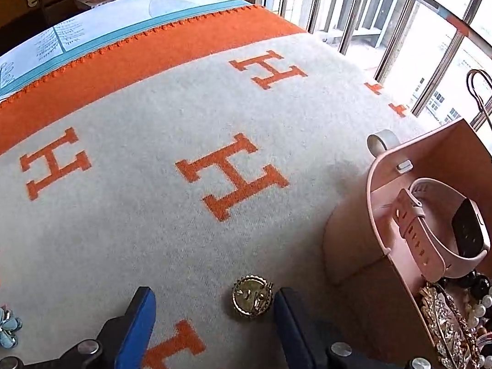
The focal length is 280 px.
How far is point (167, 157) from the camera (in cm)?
15.9
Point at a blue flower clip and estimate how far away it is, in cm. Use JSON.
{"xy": [1, 327], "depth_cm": 10.7}
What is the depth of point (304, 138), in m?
0.166
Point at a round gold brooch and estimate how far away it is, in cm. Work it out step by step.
Pixel: (250, 296)
Edge pixels: (246, 317), (257, 275)
Size in pixels = √((257 - 246)² + (317 - 275)²) = 43 px
Actual size ≈ 2.0 cm
Distance = focal length × actual size / size in pixels = 280 × 2.0 / 43 = 13.0 cm
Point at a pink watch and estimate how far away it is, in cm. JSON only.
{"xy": [437, 224], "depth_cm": 13.7}
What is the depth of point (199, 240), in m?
0.139
